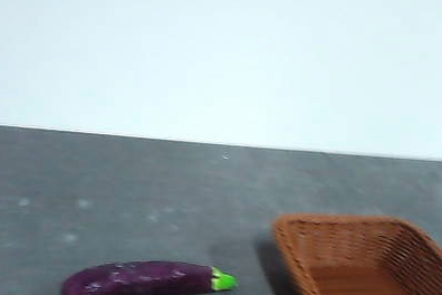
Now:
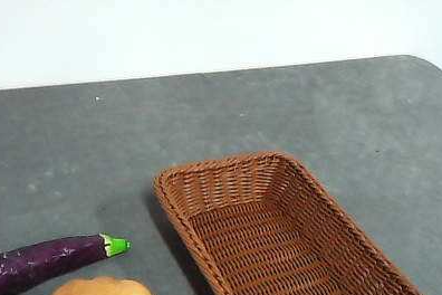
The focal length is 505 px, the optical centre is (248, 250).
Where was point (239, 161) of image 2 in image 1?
[361, 222]
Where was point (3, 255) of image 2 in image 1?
[118, 264]
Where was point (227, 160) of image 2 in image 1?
[349, 218]
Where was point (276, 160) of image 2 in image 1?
[399, 228]
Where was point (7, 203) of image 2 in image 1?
[126, 228]
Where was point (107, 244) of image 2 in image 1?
[216, 276]
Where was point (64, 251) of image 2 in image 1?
[175, 273]
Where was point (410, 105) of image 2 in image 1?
out of view
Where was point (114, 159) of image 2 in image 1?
[231, 208]
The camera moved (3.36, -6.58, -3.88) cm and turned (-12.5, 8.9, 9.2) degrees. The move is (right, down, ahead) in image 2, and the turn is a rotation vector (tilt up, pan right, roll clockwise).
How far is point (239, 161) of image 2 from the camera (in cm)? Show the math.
In image 1: (361, 222)
Lens distortion: small
With the camera's turn undone = (361, 222) rotated by (12.5, -8.9, -9.2) degrees = (269, 98)
Shift in y = 98 - 161 = -63 px
Pixels from centre = 98 - 250 = -152 px
Depth = (focal length × move down - pixels from centre × move ahead) / shift = (505 × (-6.58) - (-152) × (-3.88)) / (-63) = (-3322.9 - 589.76) / (-63) = -3912.66 / (-63) = 62.1 cm
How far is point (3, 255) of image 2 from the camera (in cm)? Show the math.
In image 1: (118, 264)
Lens distortion: small
With the camera's turn undone = (118, 264) rotated by (12.5, -8.9, -9.2) degrees = (23, 180)
Shift in y = 180 - 255 = -75 px
Pixels from centre = 180 - 250 = -70 px
Depth = (focal length × move down - pixels from centre × move ahead) / shift = (505 × (-6.58) - (-70) × (-3.88)) / (-75) = (-3322.9 - 271.6) / (-75) = -3594.5 / (-75) = 47.9 cm
